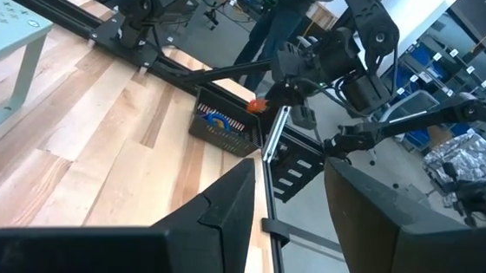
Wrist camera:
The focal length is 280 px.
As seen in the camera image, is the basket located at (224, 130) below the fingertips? No.
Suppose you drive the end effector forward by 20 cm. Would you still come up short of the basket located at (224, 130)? yes
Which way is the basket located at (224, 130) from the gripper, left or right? Pretty sure it's left.
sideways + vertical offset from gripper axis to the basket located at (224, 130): Shift 9.5 cm left and 15.1 cm down.
